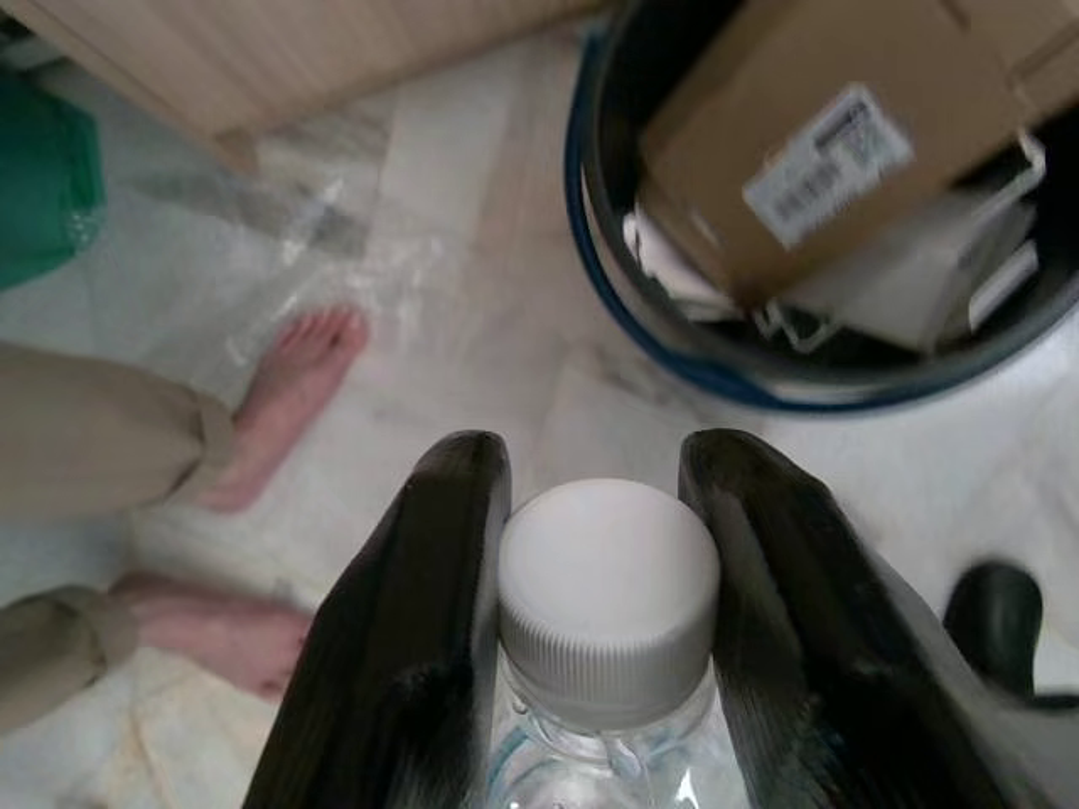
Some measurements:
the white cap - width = 2.4cm.
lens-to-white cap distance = 8.0cm.
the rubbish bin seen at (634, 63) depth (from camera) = 41.9cm.
